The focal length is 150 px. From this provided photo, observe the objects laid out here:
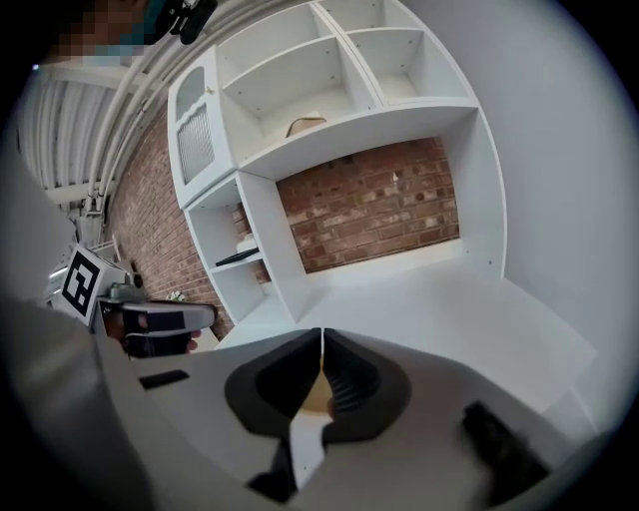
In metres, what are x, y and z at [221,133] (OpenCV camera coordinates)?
(-0.288, -0.345, 0.308)

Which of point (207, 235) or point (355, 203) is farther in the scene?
point (355, 203)

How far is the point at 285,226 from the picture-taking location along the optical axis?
56.9 centimetres

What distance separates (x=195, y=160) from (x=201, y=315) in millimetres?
518

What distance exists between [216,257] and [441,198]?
988mm

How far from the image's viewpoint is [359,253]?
686 mm

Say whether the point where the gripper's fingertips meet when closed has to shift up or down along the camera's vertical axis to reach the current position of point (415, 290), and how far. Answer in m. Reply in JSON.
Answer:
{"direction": "down", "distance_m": 0.067}

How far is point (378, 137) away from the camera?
0.391m

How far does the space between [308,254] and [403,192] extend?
0.522m

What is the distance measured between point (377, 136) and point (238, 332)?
0.837 metres

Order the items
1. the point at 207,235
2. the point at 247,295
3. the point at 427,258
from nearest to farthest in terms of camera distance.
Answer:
the point at 207,235, the point at 427,258, the point at 247,295

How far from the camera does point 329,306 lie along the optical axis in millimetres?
515

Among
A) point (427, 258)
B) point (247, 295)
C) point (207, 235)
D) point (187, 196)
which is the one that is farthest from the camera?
point (247, 295)

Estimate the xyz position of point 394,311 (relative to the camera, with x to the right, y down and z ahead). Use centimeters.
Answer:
(20.6, 16.4, 39.0)

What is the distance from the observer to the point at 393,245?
64.9 cm

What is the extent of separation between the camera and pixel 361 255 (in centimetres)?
68.9

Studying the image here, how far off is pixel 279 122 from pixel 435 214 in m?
0.790

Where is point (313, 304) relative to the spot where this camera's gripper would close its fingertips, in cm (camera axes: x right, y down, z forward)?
(-3.0, 14.0, 45.0)

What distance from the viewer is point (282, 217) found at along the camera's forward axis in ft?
1.849

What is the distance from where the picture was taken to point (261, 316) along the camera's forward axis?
1.827 ft

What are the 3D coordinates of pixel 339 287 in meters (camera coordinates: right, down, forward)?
(0.073, 0.141, 0.620)

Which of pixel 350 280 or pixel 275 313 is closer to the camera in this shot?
pixel 275 313

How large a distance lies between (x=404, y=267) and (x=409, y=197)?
308 millimetres

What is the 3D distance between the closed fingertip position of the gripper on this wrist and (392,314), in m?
0.361

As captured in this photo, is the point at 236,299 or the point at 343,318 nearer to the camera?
the point at 343,318

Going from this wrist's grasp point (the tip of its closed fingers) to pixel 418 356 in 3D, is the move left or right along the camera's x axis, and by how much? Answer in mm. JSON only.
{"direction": "right", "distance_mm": 51}

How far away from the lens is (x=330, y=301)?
1.775 ft
